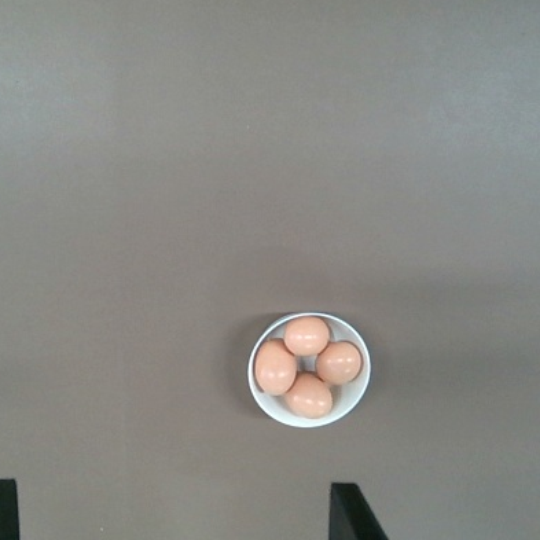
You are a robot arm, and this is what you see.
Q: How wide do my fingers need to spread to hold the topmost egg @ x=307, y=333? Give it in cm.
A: 4.2 cm
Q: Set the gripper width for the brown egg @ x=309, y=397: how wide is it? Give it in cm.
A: 4.2 cm
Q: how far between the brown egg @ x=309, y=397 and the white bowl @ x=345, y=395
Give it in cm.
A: 4.4 cm
